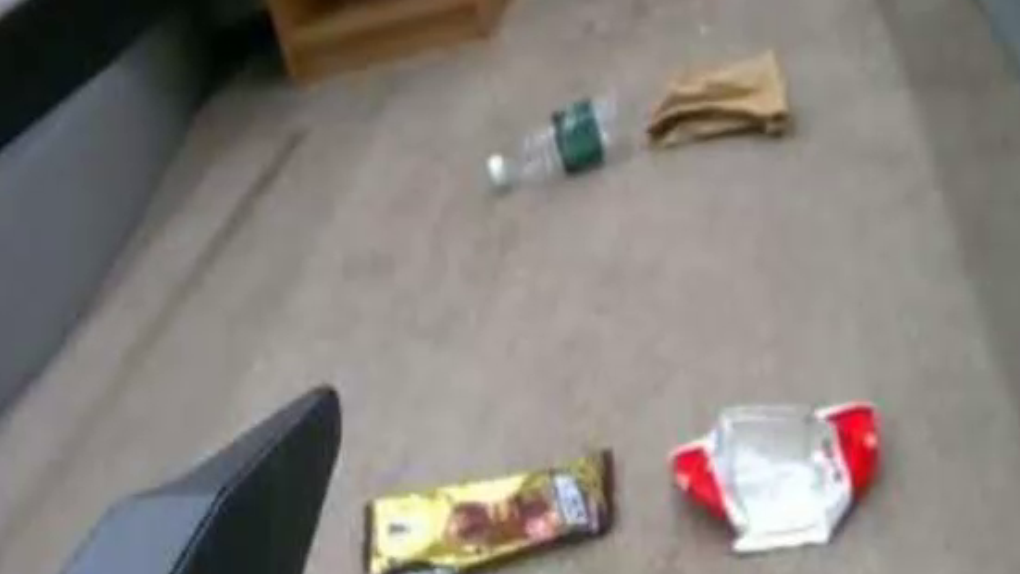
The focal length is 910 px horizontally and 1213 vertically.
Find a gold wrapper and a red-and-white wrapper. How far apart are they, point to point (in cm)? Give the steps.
Gold wrapper: at (432, 537), depth ≈ 73.8 cm
Red-and-white wrapper: at (778, 473), depth ≈ 68.0 cm
Difference in the image plane ≈ 27.5 cm
Depth difference = 73.8 - 68.0 = 5.8 cm
Total distance = √(difference in the image plane² + depth difference²) = √(27.5² + 5.8²) = 28.1 cm
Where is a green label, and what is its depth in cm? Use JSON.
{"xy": [574, 124], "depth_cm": 116.4}
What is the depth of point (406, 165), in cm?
133.7
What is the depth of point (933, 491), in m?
0.669
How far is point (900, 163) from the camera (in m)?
1.022
